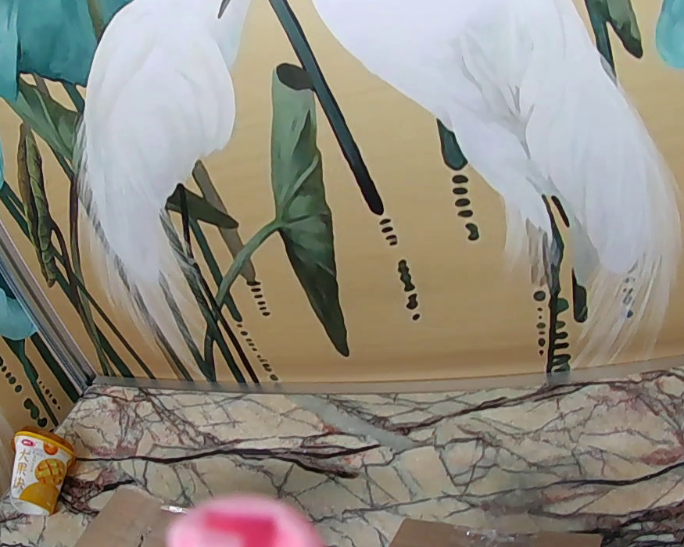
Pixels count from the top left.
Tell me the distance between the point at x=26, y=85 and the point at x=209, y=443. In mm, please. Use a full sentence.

distance from the point at x=26, y=85 to the point at x=209, y=443 is roughly 526 mm

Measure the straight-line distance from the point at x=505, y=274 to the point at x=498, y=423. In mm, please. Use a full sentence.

The vector from the point at x=505, y=274 to the point at x=498, y=423 has a length of 161 mm.

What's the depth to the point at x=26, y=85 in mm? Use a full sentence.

The point at x=26, y=85 has a depth from the camera of 550 mm.

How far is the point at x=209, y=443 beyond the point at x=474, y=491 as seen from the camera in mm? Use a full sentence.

The offset in depth of the point at x=209, y=443 relative to the point at x=474, y=491 is 164 mm.

